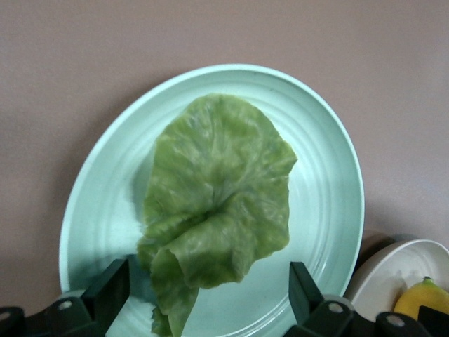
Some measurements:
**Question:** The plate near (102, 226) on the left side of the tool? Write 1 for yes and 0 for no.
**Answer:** 1

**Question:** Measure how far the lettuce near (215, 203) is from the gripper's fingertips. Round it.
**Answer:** The lettuce near (215, 203) is 4 cm away.

